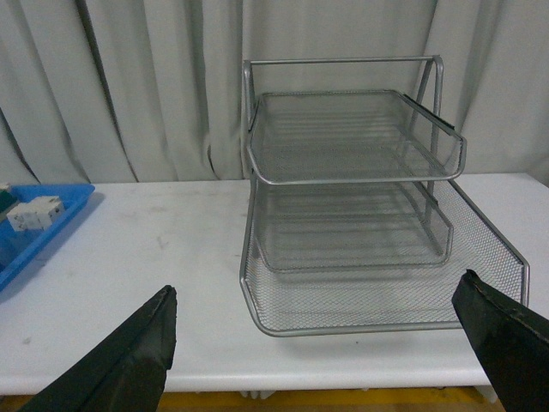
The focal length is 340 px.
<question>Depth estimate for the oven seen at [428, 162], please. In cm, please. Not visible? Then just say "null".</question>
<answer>null</answer>
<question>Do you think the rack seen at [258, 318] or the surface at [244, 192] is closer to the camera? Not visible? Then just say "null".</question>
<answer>rack seen at [258, 318]</answer>
